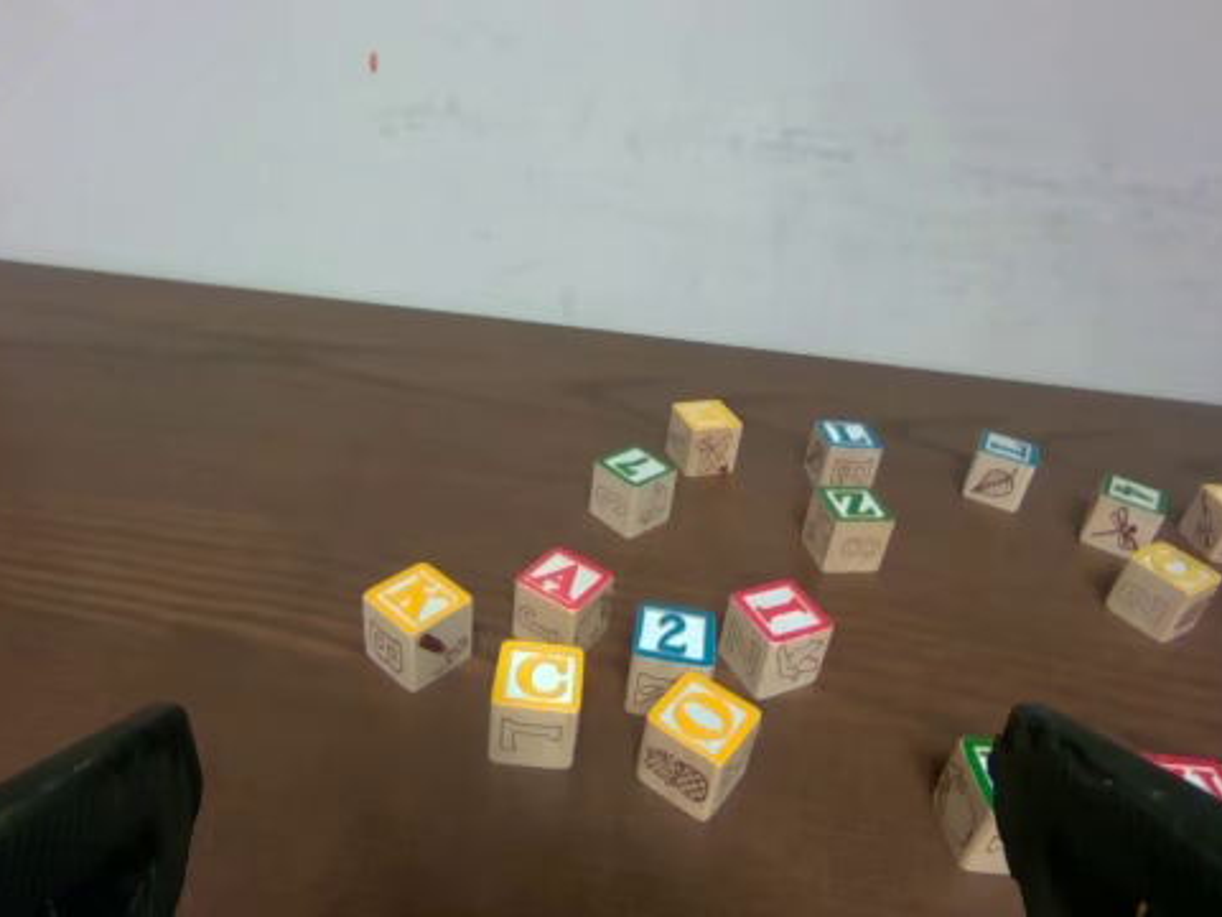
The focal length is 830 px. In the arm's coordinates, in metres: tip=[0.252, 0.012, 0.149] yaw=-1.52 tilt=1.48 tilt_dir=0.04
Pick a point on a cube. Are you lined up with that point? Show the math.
Cube: pixel (416, 607)
Where the gripper would land if lowered vertically: below the picture
Offset right in the picture ≈ -0.049 m
Offset up in the picture ≈ 0.168 m
Picture right, in the arm's axes = (cos(yaw), sin(yaw)) = (cos(-1.52), sin(-1.52)) = (0.051, -0.999)
Picture up, in the arm's axes = (-sin(yaw), cos(yaw)) = (0.999, 0.051)
Move = offset right · picture right + offset up · picture up = -0.049 · (0.051, -0.999) + 0.168 · (0.999, 0.051) = (0.165, 0.058) m
Target = tip + move = (0.252, 0.012) + (0.165, 0.058) = (0.417, 0.070) m
Length of the move = √(0.165² + 0.058²) = 0.175 m
Lined up (within 0.02 m)? 0.175 ≥ 0.02, so no
